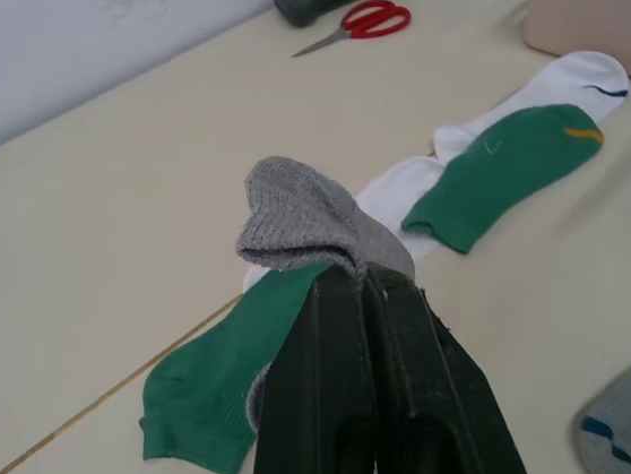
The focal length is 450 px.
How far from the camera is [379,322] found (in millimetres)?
71

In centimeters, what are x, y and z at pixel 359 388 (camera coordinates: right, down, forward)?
(0.6, 2.1, 6.1)

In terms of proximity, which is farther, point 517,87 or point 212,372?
point 517,87

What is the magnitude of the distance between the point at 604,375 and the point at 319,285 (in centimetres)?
26.5

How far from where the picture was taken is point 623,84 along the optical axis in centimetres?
42.9

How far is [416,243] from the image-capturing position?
0.35m

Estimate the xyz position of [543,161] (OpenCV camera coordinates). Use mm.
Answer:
(191, -64, 370)

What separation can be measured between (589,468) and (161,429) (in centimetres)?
24.3

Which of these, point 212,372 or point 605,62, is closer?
point 212,372

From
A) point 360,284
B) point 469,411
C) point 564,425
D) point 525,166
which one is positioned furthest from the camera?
point 525,166

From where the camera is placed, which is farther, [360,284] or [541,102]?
[541,102]

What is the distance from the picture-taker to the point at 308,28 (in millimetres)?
620

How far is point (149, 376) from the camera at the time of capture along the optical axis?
0.30 m

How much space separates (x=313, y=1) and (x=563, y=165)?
1.328ft

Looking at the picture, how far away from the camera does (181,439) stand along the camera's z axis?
26.4 cm

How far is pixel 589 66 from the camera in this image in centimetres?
43.9

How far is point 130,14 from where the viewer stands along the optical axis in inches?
23.47

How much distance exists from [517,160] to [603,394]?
0.19 metres

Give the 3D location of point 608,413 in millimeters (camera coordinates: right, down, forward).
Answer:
(166, 100, 249)

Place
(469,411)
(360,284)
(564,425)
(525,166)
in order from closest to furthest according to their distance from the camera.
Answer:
(469,411) → (360,284) → (564,425) → (525,166)

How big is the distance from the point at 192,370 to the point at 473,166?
26.9cm

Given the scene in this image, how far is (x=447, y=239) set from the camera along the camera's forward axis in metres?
0.34

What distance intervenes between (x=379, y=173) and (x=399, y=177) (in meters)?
0.03
